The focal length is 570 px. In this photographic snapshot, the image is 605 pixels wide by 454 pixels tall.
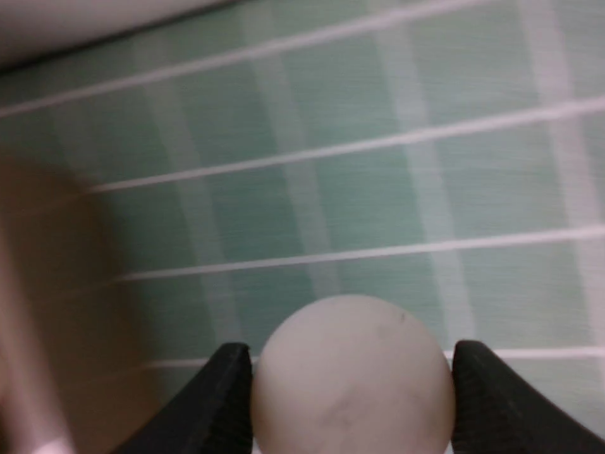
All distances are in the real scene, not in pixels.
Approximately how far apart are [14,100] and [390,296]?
188 mm

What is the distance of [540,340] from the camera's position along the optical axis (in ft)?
0.637

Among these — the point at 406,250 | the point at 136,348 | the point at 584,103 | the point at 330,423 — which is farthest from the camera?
the point at 136,348

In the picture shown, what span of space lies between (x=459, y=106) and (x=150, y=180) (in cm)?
12.9

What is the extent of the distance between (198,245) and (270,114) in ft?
0.206

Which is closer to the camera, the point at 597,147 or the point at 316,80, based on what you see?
the point at 597,147

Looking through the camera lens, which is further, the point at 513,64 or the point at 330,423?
the point at 513,64

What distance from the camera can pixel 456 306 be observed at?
0.204 metres

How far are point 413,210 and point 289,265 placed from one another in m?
0.054

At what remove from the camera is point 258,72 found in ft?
0.720

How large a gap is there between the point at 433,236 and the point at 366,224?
0.083 ft

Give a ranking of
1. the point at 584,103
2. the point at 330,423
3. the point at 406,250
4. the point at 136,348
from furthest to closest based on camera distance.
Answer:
the point at 136,348
the point at 406,250
the point at 584,103
the point at 330,423

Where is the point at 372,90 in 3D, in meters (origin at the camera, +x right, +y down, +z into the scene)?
(0.025, -0.049, 0.205)

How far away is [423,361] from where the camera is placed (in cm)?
9.9

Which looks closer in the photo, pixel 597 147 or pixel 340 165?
pixel 597 147

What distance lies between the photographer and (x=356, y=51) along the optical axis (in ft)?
0.672

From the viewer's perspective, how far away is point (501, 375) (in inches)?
3.75

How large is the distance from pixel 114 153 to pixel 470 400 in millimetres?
194

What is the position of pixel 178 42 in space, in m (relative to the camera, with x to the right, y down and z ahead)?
(-0.048, -0.072, 0.230)

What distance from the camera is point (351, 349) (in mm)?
97

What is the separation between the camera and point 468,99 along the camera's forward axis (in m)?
0.193

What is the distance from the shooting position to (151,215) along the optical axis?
24.7 centimetres

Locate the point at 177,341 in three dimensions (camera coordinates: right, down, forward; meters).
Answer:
(-0.054, 0.049, 0.250)
